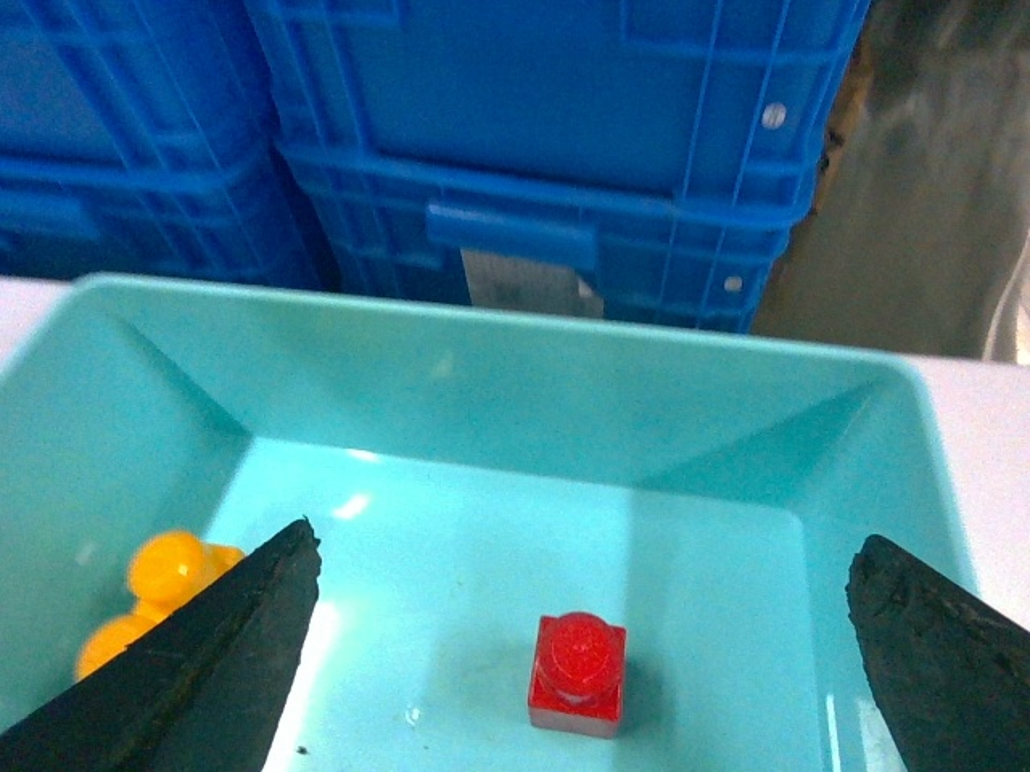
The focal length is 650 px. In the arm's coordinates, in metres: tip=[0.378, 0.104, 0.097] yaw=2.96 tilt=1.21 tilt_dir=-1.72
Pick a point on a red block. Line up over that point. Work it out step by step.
Red block: at (578, 673)
Going straight down, the gripper lands at: (579, 764)
Offset right in the image ≈ 0.000 m
Offset up in the image ≈ 0.017 m
Image right, in the arm's axes = (cos(yaw), sin(yaw)) = (cos(2.96), sin(2.96)) = (-0.984, 0.181)
Image up, in the arm's axes = (-sin(yaw), cos(yaw)) = (-0.181, -0.984)
Move = offset right × image right + offset up × image up = 0.000 × (-0.984, 0.181) + 0.017 × (-0.181, -0.984) = (-0.003, -0.017) m
Goal = tip + move = (0.378, 0.104) + (-0.003, -0.017) = (0.375, 0.087) m
Length of the move = √((-0.003)² + (-0.017)²) = 0.017 m
Lined up before moving (within 0.02 m)? 0.017 < 0.02, so yes
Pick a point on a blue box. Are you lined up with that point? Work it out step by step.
Blue box: at (564, 113)
Going straight down, the gripper lands at: (579, 764)
Offset right in the image ≈ 0.002 m
Offset up in the image ≈ 0.285 m
Image right, in the arm's axes = (cos(yaw), sin(yaw)) = (cos(2.96), sin(2.96)) = (-0.984, 0.181)
Image up, in the arm's axes = (-sin(yaw), cos(yaw)) = (-0.181, -0.984)
Move = offset right × image right + offset up × image up = 0.002 × (-0.984, 0.181) + 0.285 × (-0.181, -0.984) = (-0.054, -0.280) m
Goal = tip + move = (0.378, 0.104) + (-0.054, -0.280) = (0.324, -0.176) m
Length of the move = √((-0.054)² + (-0.280)²) = 0.285 m
Lined up (within 0.02 m)? 0.285 ≥ 0.02, so no
